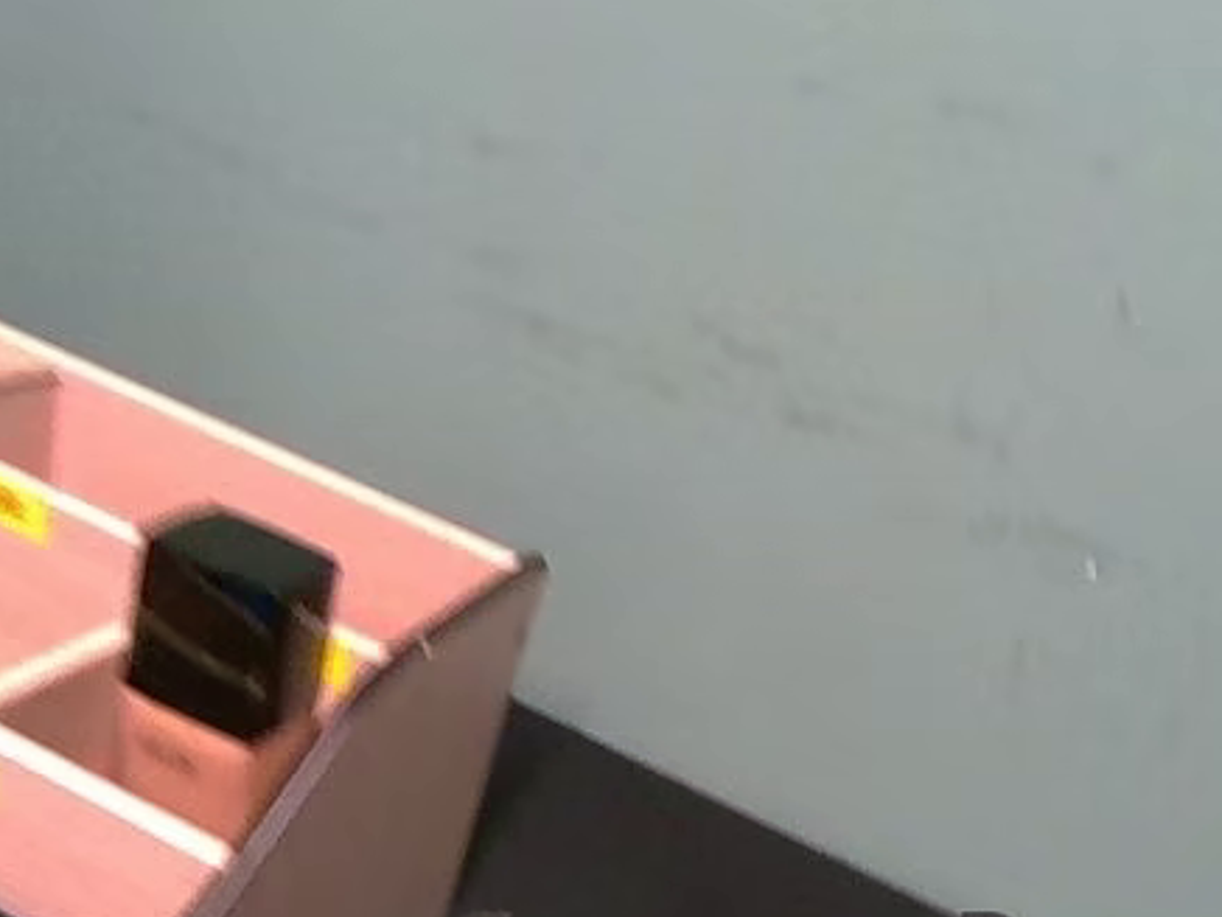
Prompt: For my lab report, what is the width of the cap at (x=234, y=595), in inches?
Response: about 1.6 in

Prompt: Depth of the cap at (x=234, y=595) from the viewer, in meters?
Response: about 0.236 m

